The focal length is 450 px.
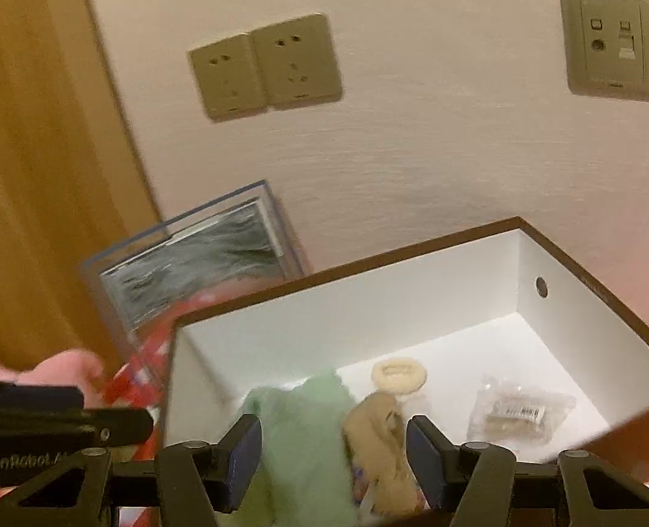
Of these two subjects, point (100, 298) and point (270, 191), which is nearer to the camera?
point (100, 298)

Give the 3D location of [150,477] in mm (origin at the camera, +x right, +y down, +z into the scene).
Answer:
(-36, 43, 81)

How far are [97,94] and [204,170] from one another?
6.87 inches

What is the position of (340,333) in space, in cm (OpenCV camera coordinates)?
(1.5, 6.6, 42.3)

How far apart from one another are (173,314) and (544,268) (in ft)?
1.19

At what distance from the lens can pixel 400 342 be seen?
438 millimetres

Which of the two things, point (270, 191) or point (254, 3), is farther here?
point (270, 191)

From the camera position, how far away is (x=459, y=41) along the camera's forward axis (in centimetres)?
34.6

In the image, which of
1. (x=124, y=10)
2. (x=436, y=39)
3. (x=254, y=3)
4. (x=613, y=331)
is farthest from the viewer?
(x=124, y=10)

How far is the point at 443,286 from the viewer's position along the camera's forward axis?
0.42 metres

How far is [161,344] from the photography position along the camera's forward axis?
0.45 metres

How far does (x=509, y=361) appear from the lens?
15.39 inches

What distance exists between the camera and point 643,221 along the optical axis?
0.35 m

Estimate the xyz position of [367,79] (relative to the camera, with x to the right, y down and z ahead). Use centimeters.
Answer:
(3.9, -17.3, 40.1)

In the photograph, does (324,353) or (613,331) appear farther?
(324,353)

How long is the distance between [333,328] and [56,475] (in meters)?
0.35

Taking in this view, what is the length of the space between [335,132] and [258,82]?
9.7 cm

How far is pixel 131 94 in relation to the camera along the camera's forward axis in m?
0.52

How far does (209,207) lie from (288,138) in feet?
0.36

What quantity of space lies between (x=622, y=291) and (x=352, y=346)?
28.3cm

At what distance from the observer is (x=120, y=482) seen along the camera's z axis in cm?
7.9

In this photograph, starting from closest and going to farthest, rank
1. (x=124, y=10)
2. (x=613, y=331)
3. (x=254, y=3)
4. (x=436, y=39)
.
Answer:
(x=613, y=331), (x=436, y=39), (x=254, y=3), (x=124, y=10)

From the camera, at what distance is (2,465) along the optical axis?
0.367 feet
